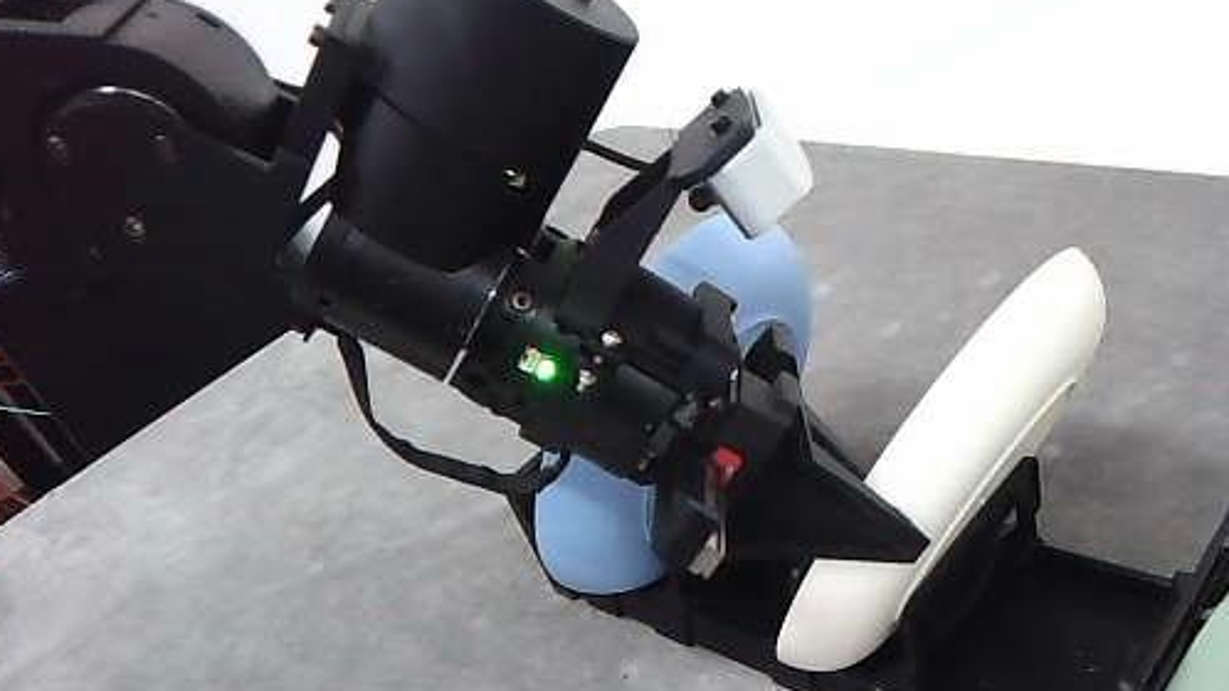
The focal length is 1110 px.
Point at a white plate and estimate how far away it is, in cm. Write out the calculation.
Position in the image: (995, 401)
Edge pixels: (789, 664), (1096, 274)
Span in pixels = sqrt((1096 - 789)^2 + (664 - 274)^2) = 496 px
True span: about 17.8 cm
Distance = focal length * true span / span in pixels = 1110 * 17.8 / 496 = 39.8 cm
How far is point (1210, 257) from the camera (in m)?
0.691
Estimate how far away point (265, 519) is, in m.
0.744
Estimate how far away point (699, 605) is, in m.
0.544
